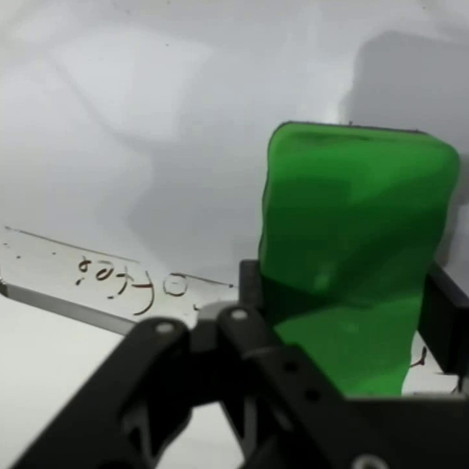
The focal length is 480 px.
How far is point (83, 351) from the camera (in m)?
0.355
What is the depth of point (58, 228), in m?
0.320
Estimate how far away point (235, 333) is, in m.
0.115
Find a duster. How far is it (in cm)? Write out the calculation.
Position in the image: (357, 195)
Edges: (259, 251), (427, 269)
Span in the image = sqrt((427 - 259)^2 + (269 - 251)^2) = 169 px
Physical span ≈ 5.3 cm
Depth = focal length * physical span / span in the image = 480 * 5.3 / 169 = 15.1 cm
